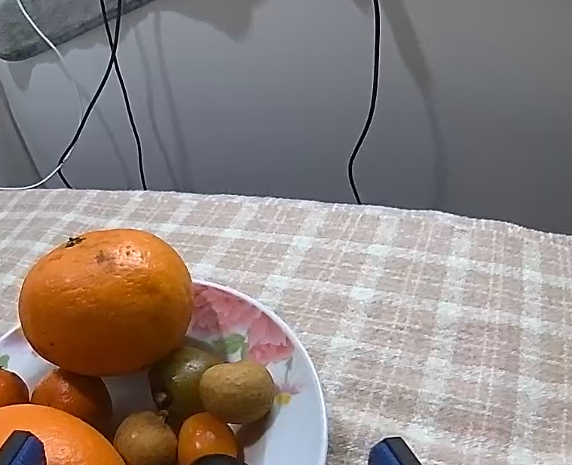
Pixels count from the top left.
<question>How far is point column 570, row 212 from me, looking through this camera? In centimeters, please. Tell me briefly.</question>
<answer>The camera is separated from point column 570, row 212 by 40.7cm.</answer>
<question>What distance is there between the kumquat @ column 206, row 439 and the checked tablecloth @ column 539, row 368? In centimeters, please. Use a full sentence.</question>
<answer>Measured point to point, the kumquat @ column 206, row 439 and the checked tablecloth @ column 539, row 368 are 16.1cm apart.</answer>
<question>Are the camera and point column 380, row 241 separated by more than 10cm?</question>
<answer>yes</answer>
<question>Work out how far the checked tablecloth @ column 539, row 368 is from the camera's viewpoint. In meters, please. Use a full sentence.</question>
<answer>Along the camera's viewing axis, the checked tablecloth @ column 539, row 368 is 0.196m out.</answer>
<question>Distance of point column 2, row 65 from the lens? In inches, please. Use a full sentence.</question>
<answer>The range from the camera to point column 2, row 65 is 20.1in.</answer>
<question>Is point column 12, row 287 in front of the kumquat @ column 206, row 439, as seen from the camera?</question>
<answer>no</answer>
